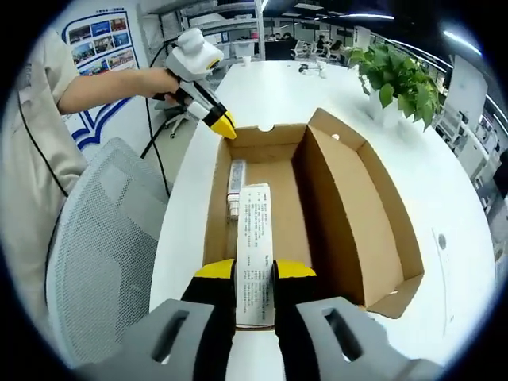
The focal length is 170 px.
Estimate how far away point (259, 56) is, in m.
1.60
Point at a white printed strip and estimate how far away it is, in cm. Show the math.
Location: (255, 245)
Endpoints: (236, 255), (272, 255)
Apparent size = 272 - 236 = 36 px
Real size ≈ 2.6 cm
Depth = focal length × real size / apparent size = 170 × 2.6 / 36 = 12.3 cm
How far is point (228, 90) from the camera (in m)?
0.67
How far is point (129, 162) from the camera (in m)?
0.25
